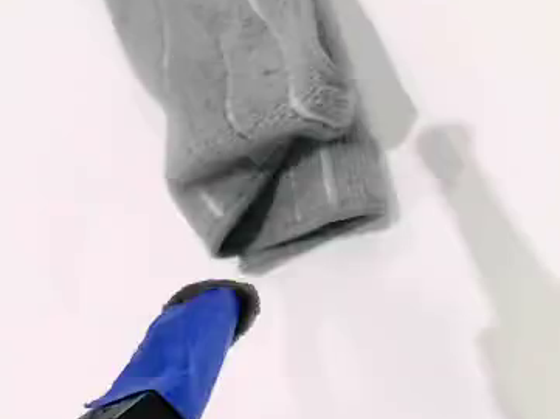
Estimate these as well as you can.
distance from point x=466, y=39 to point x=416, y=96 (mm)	21
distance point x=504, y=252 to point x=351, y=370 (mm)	64
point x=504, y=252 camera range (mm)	208
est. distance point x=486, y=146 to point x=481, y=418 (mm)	82
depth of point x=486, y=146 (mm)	207
